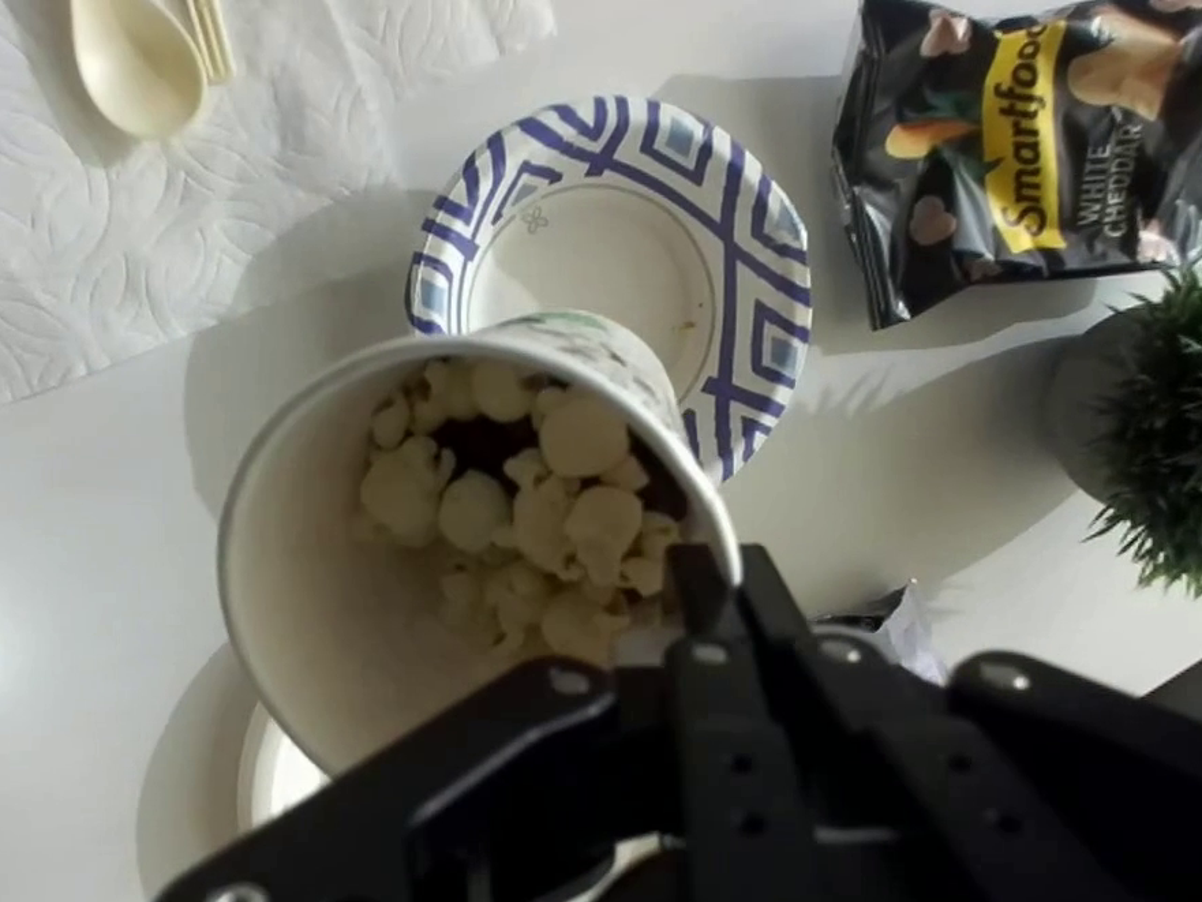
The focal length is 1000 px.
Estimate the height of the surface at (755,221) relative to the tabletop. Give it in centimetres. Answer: ~3.1 cm
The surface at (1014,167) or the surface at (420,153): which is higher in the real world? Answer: The surface at (1014,167)
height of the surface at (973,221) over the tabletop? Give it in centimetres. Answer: ~2.9 cm
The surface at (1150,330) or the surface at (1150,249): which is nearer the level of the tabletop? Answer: The surface at (1150,249)
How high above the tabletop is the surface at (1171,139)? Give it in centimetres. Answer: ~4.0 cm
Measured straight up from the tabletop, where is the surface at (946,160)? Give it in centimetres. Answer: ~2.2 cm
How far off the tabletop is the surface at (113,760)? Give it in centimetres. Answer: ~0.0 cm
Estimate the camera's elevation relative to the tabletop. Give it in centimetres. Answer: ~36.9 cm
